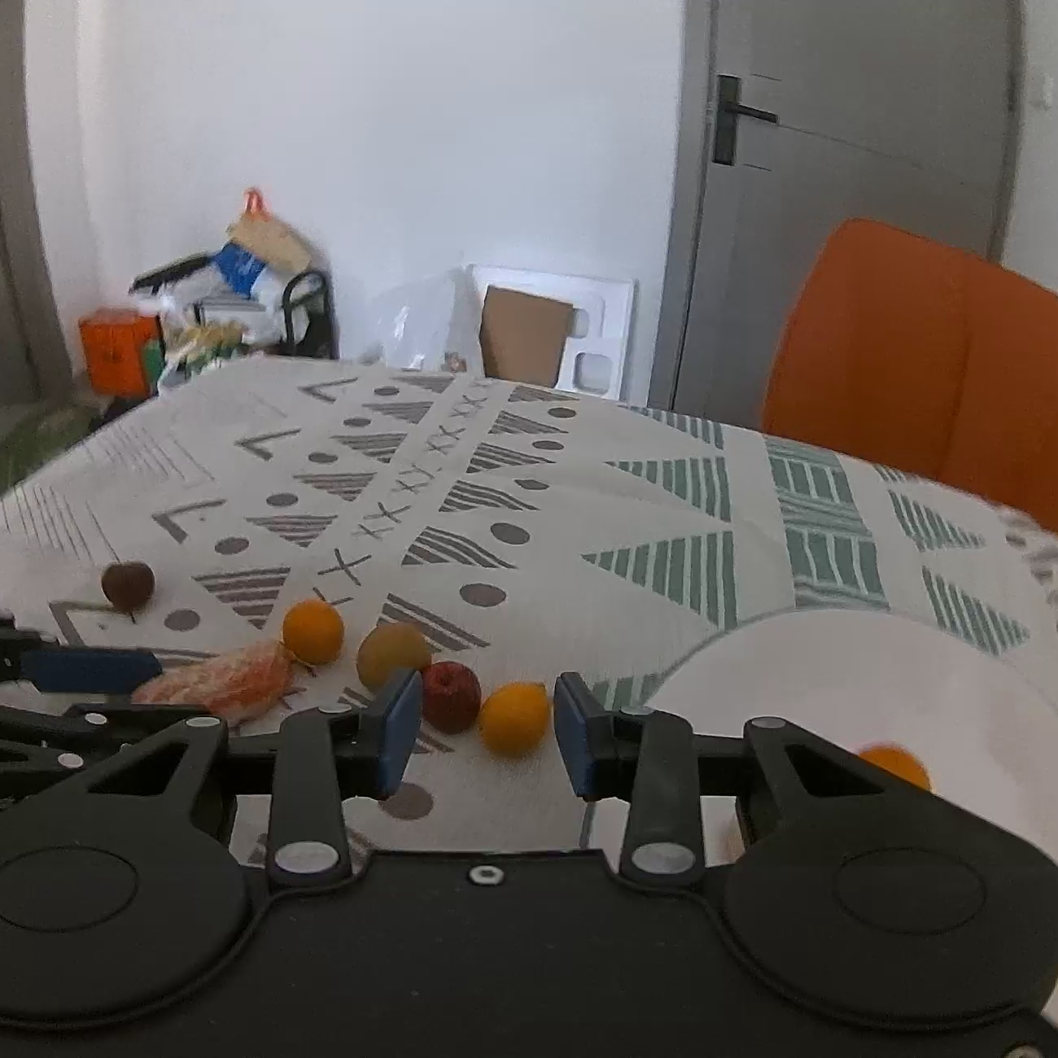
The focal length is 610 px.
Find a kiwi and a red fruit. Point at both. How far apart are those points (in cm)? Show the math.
Kiwi: pixel (389, 648), depth: about 21.2 cm
Red fruit: pixel (452, 696), depth: about 19.9 cm
Offset across the image: about 2.7 cm
Depth offset = 21.2 - 19.9 = 1.3 cm
Total distance = sqrt(offset across the image^2 + depth offset^2) = sqrt(2.7^2 + 1.3^2) = 3.0 cm
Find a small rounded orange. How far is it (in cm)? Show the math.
Position in the image: (312, 626)
Opposite edges: (312, 599), (312, 664)
Size in the image = 664 - 599 = 65 px
Actual size: about 2.5 cm
Depth = focal length * actual size / size in the image = 610 * 2.5 / 65 = 23.5 cm
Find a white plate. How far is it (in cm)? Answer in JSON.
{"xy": [855, 677], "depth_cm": 18.8}
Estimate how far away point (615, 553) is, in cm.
28.0
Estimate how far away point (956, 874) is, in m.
0.043
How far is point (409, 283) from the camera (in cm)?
149.5
